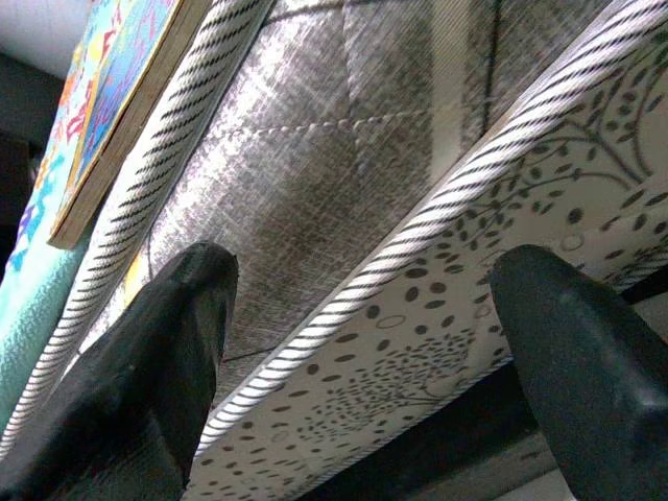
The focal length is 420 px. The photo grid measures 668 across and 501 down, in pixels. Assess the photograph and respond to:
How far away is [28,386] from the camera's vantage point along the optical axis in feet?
0.587

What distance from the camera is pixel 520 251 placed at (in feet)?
0.308

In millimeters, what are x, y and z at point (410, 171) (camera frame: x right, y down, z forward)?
(22, -22, 124)

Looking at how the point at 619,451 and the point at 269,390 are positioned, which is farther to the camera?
the point at 269,390

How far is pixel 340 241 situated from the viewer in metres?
0.137

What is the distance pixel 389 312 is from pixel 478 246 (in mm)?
44

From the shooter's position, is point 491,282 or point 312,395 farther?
point 312,395

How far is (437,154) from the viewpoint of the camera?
0.122m

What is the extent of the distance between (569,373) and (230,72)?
10.2 cm

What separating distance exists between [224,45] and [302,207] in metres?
0.047

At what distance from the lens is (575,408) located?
2.73 inches

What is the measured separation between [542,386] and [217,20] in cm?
10.9

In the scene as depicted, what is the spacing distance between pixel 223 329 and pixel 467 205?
0.258ft

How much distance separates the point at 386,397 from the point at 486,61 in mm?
199

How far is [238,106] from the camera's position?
0.371ft

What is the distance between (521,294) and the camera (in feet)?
0.290

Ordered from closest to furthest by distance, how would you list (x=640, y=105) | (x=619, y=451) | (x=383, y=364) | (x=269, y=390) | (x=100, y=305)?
(x=619, y=451) → (x=640, y=105) → (x=100, y=305) → (x=269, y=390) → (x=383, y=364)

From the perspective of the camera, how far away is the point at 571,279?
75 millimetres

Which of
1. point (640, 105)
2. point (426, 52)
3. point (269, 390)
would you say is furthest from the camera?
point (269, 390)

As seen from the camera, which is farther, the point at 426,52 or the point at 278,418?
the point at 278,418

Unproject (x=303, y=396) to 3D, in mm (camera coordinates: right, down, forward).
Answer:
(-15, 74, 210)

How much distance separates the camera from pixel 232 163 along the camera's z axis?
119 millimetres

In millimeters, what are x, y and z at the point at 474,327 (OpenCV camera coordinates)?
(71, 40, 216)
